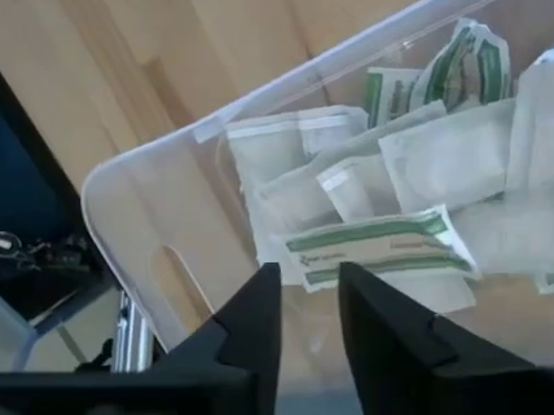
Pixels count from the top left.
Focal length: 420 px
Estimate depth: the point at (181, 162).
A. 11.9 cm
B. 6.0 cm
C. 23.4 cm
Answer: C
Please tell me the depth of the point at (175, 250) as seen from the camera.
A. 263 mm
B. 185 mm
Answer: A
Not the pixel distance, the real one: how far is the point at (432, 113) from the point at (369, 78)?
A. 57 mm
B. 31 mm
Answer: B
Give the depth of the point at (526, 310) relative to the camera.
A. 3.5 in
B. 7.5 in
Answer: B
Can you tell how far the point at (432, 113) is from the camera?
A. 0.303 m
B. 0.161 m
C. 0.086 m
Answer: B
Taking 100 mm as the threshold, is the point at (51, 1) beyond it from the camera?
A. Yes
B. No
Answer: A
